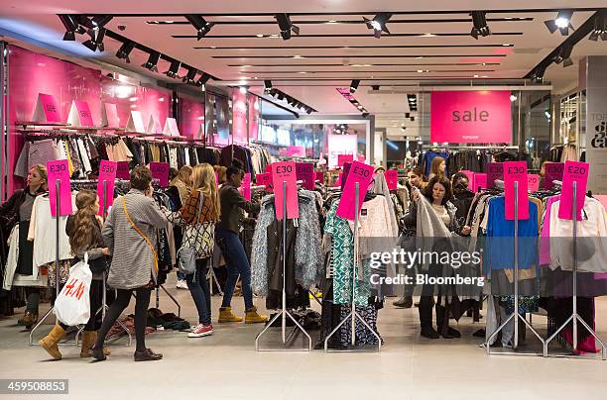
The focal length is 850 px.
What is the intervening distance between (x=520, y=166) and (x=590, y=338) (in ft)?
5.10

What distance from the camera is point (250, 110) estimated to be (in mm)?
19891

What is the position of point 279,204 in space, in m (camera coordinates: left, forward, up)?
(0.20, 7.13, -0.04)

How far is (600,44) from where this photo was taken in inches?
476

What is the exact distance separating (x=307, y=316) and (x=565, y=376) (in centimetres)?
277

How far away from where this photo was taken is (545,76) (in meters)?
16.0

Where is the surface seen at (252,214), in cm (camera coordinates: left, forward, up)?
(67, 1105, -19)

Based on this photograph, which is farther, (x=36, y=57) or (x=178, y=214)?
(x=36, y=57)

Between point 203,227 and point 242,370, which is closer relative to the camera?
point 242,370

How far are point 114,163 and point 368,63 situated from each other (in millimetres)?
6687

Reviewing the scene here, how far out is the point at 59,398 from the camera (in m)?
5.57

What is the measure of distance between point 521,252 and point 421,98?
8957 millimetres

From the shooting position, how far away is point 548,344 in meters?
7.51

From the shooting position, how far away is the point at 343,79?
51.8ft

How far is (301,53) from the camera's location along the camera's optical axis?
1249cm

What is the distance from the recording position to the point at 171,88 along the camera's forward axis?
17.0 m

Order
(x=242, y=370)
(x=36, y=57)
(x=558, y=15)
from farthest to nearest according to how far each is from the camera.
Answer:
(x=36, y=57)
(x=558, y=15)
(x=242, y=370)

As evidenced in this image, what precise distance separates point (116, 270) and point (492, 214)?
3074 mm

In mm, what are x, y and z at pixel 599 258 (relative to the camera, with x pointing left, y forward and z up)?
(-2351, 6727, -469)

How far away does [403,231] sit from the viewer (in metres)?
7.60

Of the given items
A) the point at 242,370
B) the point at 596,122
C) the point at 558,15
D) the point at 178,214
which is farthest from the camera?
the point at 596,122

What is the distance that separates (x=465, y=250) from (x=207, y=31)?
4.30 m

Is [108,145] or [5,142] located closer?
[5,142]
